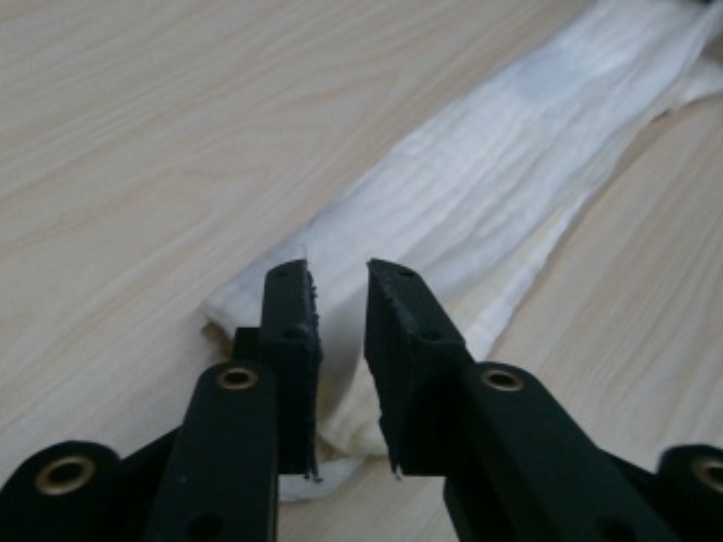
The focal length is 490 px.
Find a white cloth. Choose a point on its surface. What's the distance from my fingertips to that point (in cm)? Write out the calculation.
Where the fingertips would meet: at (337, 303), depth ≈ 11.4 cm
White cloth: at (464, 206), depth ≈ 18.8 cm
Ahead = object depth - fingertip depth = 18.8 - 11.4 = 7.4 cm
Right of the fingertips ≈ 5.5 cm
Down from the fingertips ≈ -3.2 cm
Distance = √(ahead² + right² + down²) = √(7.4² + 5.5² + (-3.2)²) = 9.8 cm
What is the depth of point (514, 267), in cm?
18.1
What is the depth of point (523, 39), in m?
0.273
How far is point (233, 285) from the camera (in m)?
0.168
